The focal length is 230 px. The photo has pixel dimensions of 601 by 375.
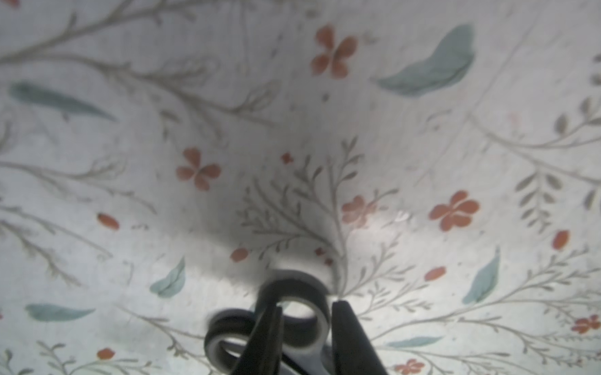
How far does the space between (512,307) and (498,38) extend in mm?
110

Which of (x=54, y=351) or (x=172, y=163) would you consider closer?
(x=172, y=163)

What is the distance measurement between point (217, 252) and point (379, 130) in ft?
0.243

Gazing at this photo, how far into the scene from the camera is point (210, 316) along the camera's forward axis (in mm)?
109

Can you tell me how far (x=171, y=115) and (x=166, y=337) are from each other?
0.106 meters

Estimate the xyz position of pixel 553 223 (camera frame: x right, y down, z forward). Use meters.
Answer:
(0.097, 0.013, 0.085)

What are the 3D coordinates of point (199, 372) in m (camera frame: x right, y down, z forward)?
(-0.056, 0.096, 0.129)

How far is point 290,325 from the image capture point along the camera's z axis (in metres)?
0.110

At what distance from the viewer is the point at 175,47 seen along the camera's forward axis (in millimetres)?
62

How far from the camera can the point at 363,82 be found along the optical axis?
0.213ft

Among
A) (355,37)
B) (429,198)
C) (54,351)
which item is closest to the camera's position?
(355,37)

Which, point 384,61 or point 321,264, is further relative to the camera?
point 321,264

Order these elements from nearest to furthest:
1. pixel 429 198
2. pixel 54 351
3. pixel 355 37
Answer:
pixel 355 37 < pixel 429 198 < pixel 54 351

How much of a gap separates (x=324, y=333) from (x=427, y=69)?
10.5 centimetres

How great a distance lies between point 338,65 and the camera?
0.207 feet

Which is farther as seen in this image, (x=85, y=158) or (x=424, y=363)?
(x=424, y=363)

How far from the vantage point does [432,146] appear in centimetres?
7.3

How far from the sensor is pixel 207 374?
130 mm

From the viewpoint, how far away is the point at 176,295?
0.338 ft

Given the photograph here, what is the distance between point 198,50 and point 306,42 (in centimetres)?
3.0

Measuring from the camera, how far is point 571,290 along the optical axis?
10.0cm

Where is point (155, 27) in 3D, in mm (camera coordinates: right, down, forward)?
(-38, -40, 60)

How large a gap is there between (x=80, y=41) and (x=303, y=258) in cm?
9.4
